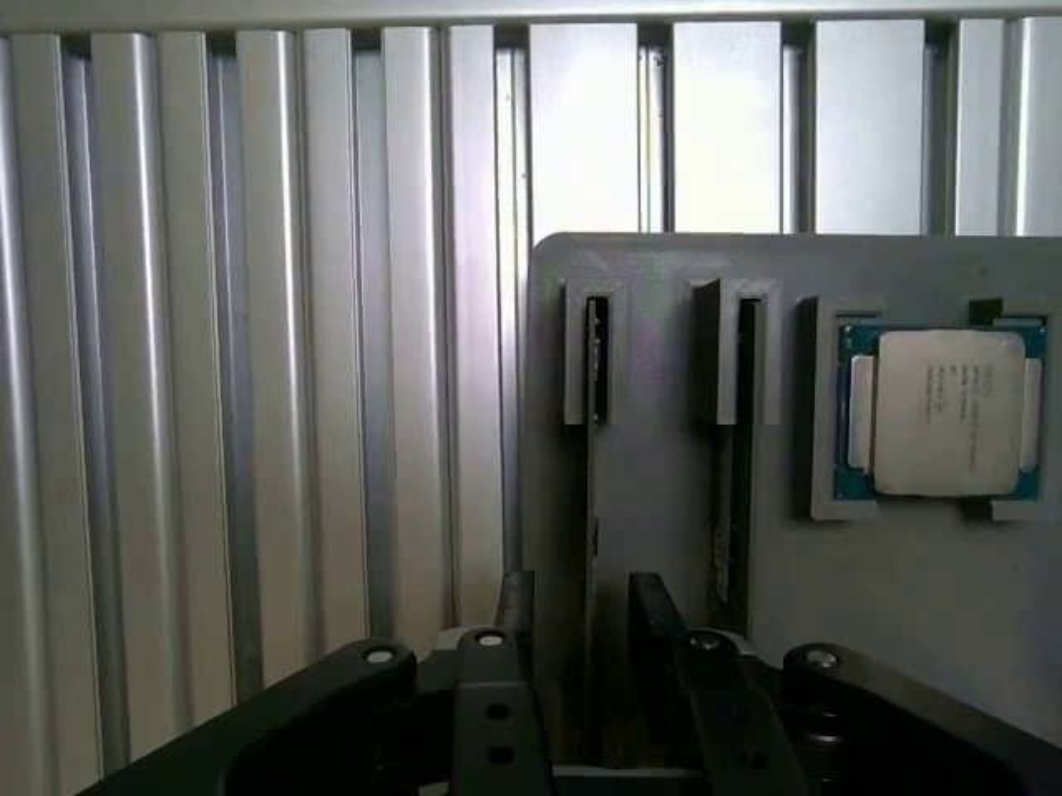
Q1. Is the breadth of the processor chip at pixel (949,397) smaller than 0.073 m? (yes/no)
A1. yes

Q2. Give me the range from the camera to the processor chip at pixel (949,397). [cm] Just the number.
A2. 16.4

